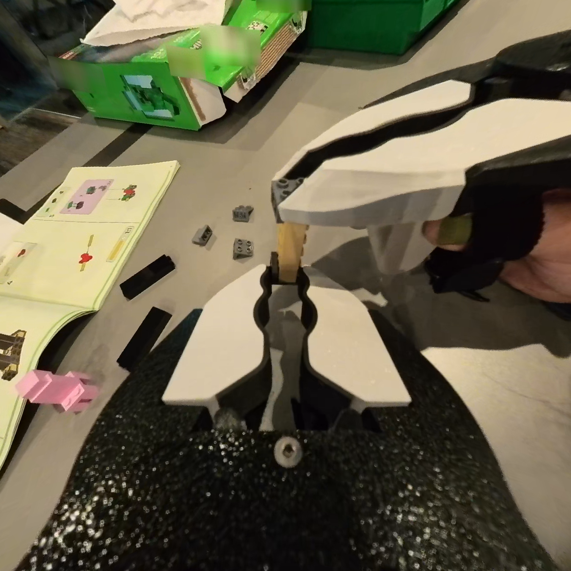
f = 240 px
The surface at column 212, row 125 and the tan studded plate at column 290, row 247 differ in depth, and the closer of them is the tan studded plate at column 290, row 247.
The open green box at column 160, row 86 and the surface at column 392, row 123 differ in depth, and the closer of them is the surface at column 392, row 123.
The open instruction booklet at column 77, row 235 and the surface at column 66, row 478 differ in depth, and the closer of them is the surface at column 66, row 478.
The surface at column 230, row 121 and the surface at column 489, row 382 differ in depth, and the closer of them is the surface at column 489, row 382.
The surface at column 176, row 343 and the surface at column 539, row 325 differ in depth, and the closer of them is the surface at column 176, row 343.
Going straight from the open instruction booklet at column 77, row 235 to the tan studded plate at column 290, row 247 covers 11.5 in.
